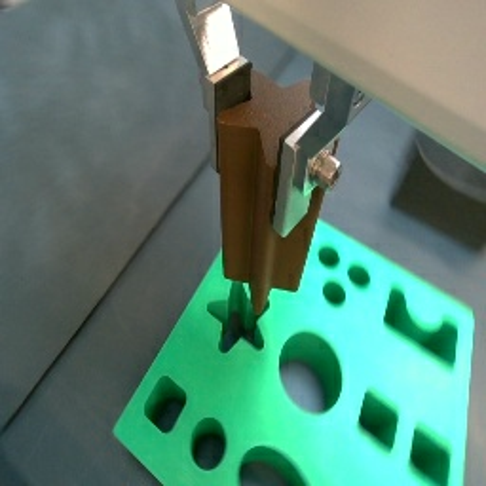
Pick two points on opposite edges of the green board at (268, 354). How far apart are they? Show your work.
True span: about 26.6 cm
Opposite edges: (160, 354), (469, 354)
Apparent span = 469 - 160 = 309 px
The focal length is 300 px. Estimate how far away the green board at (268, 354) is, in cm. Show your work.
Depth = focal length * true span / apparent span = 300 * 26.6 / 309 = 25.8 cm
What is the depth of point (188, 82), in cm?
39.1
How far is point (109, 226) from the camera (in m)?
0.319
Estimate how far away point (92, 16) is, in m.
0.318
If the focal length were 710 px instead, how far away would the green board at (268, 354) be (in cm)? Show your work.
Depth = focal length * true span / apparent span = 710 * 26.6 / 309 = 61.1 cm
